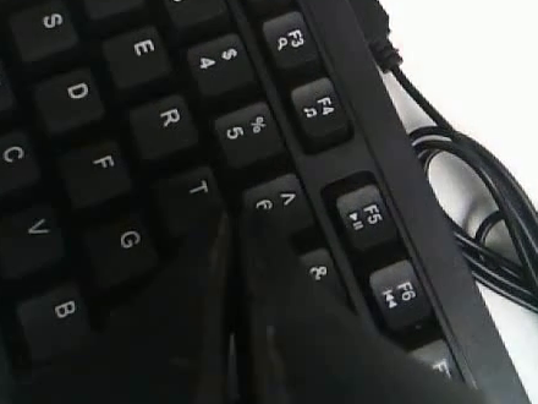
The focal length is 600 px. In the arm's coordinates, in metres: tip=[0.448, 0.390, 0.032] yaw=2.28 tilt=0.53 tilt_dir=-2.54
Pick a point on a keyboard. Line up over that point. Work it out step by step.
Keyboard: pixel (98, 44)
Where the gripper would land: (224, 274)
Offset right in the picture ≈ -0.033 m
Offset up in the picture ≈ 0.056 m
Picture right, in the arm's axes = (cos(yaw), sin(yaw)) = (cos(2.28), sin(2.28)) = (-0.651, 0.759)
Picture up, in the arm's axes = (-sin(yaw), cos(yaw)) = (-0.759, -0.651)
Move = offset right × picture right + offset up × picture up = -0.033 × (-0.651, 0.759) + 0.056 × (-0.759, -0.651) = (-0.021, -0.062) m
Target = tip + move = (0.448, 0.390) + (-0.021, -0.062) = (0.427, 0.328) m
Distance to move = √((-0.021)² + (-0.062)²) = 0.065 m
Lined up already (within 0.02 m)? 0.065 ≥ 0.02, so no
